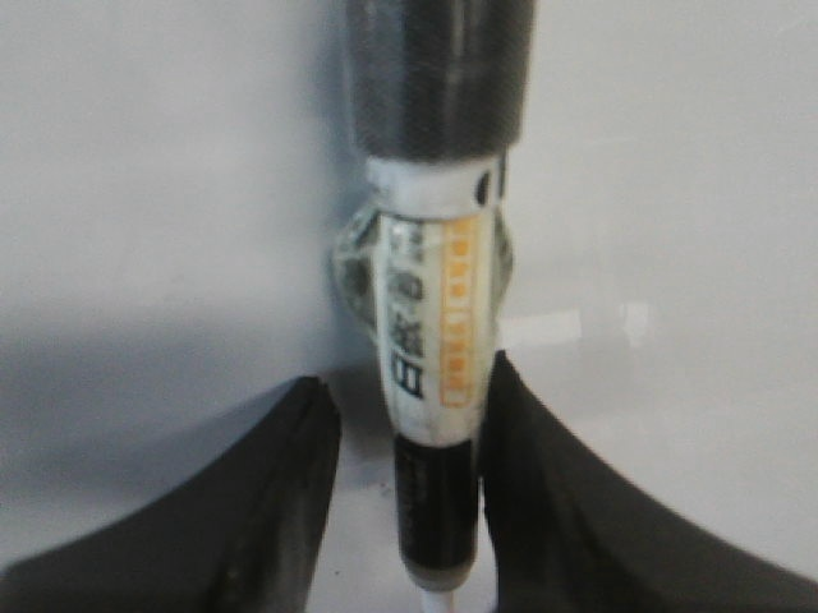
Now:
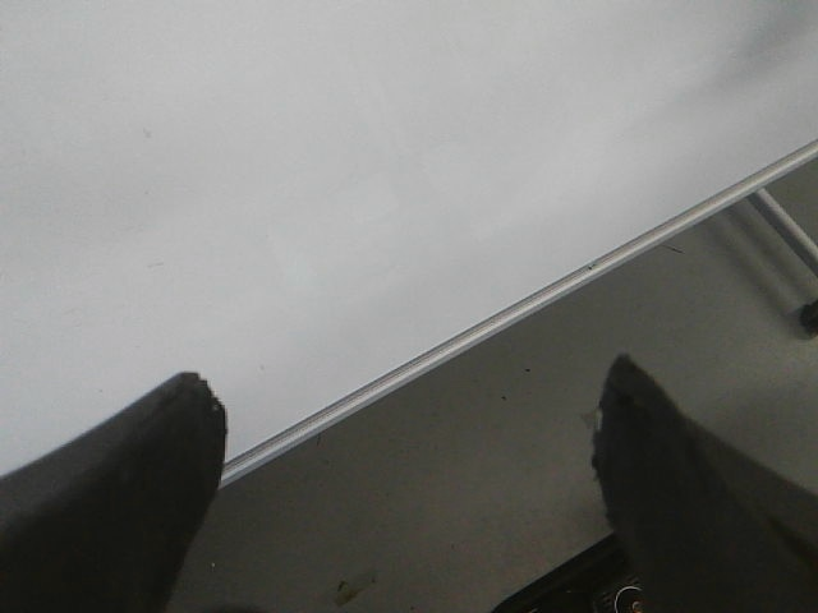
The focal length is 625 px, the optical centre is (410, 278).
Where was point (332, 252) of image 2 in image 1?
out of view
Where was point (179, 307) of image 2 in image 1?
out of view
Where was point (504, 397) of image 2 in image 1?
out of view
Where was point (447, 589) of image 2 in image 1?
out of view
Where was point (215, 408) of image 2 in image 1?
on the gripper
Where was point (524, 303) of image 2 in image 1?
out of view
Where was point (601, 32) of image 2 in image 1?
out of view
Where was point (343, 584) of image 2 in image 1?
out of view
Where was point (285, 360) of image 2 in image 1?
out of view
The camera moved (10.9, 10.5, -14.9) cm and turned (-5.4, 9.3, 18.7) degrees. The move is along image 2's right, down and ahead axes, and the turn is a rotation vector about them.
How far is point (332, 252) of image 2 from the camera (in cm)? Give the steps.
Same point in image 1: out of view, so can't triangulate
Depth ≈ 37.0 cm
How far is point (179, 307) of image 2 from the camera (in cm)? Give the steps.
Same point in image 1: out of view, so can't triangulate
Depth ≈ 34.5 cm
